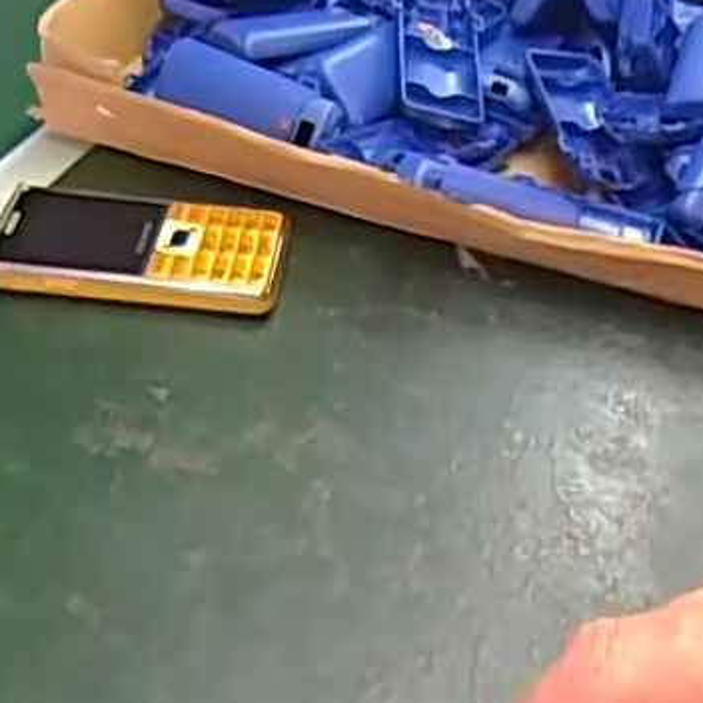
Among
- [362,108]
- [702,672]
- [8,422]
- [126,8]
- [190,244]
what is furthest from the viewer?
[126,8]

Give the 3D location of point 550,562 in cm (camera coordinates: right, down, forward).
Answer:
(6.9, 7.2, 40.6)

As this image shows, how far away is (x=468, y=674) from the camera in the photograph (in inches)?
14.76

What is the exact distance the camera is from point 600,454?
1.464 ft

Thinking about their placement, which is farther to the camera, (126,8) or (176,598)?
(126,8)

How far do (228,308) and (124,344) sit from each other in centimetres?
4.5

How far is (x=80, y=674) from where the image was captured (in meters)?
0.372

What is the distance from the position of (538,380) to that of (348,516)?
0.105m

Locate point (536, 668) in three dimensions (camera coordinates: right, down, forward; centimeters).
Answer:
(6.0, 10.0, 37.8)

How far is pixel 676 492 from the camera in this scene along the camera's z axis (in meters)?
0.432

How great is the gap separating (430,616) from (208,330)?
167 mm

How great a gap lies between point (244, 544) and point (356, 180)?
0.182 metres

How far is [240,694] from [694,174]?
31.8 centimetres

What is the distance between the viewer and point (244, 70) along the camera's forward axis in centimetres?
55.6

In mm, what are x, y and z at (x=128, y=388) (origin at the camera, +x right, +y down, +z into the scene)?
(-88, 14, 463)

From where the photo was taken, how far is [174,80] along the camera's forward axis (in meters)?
0.564

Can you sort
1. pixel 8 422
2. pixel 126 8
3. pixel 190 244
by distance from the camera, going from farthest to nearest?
pixel 126 8 → pixel 190 244 → pixel 8 422

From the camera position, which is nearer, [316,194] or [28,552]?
[28,552]

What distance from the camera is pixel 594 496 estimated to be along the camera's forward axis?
16.97 inches

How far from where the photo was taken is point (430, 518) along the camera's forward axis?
41.9 centimetres

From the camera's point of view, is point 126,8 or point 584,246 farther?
point 126,8

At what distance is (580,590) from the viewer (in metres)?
0.400

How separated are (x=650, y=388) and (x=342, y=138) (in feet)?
0.633
